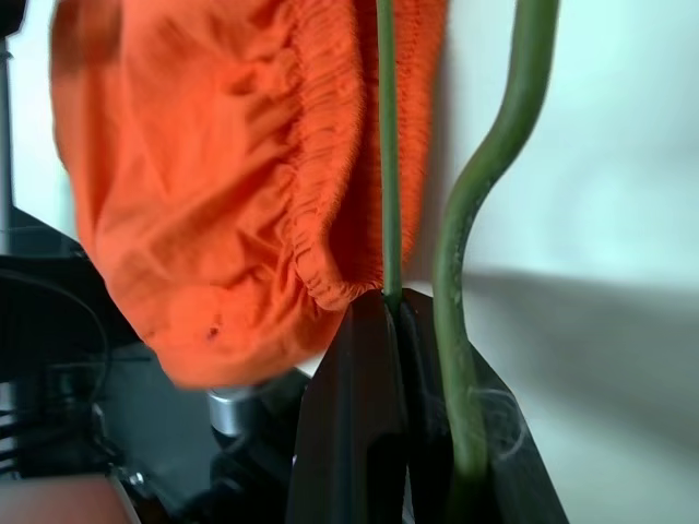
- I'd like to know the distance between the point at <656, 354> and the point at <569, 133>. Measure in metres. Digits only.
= 0.053
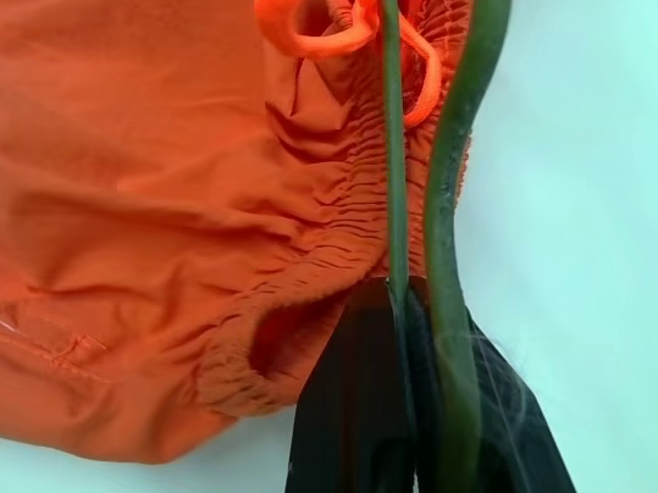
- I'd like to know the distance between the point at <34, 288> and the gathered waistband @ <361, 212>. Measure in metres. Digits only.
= 0.078
